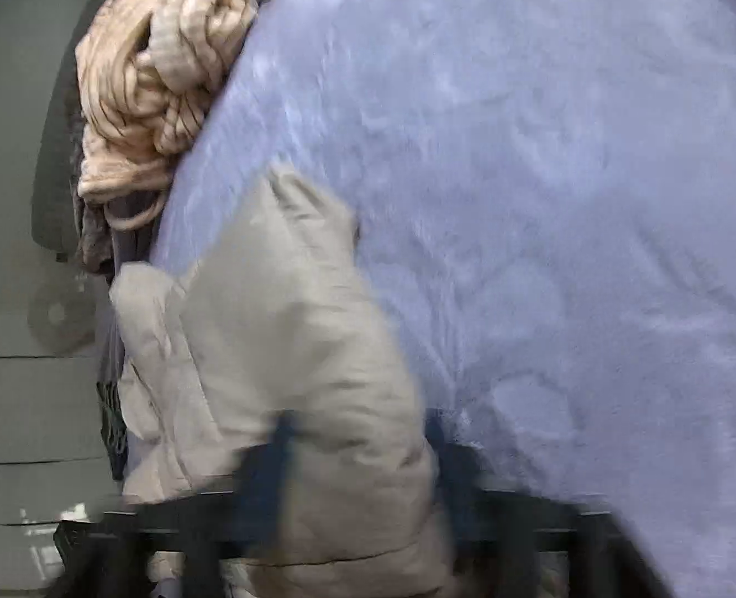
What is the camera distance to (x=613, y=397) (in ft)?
0.240

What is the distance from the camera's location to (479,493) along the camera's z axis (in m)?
0.069

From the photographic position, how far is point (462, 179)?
4.33 inches

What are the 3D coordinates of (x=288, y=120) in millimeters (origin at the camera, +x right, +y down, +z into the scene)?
(-49, -115, 190)

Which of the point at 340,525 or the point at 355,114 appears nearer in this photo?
the point at 340,525

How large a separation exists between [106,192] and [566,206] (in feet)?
1.704

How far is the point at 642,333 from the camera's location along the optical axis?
69 millimetres

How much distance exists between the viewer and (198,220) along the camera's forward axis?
0.947 feet

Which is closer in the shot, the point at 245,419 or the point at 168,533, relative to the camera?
the point at 168,533

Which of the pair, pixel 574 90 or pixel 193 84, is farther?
pixel 193 84

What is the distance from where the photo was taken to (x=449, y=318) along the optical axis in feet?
0.374

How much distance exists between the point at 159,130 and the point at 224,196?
0.876 feet

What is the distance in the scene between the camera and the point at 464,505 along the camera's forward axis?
0.067 metres

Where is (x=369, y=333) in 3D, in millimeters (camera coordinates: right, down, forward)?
(1, 11, 107)

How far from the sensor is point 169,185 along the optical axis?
1.486 ft

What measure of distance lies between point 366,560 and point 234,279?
4.80 inches

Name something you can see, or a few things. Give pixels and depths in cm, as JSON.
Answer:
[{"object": "soft lilac blanket", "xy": [557, 206], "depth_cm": 8.7}]

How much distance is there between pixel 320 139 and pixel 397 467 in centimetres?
15.8
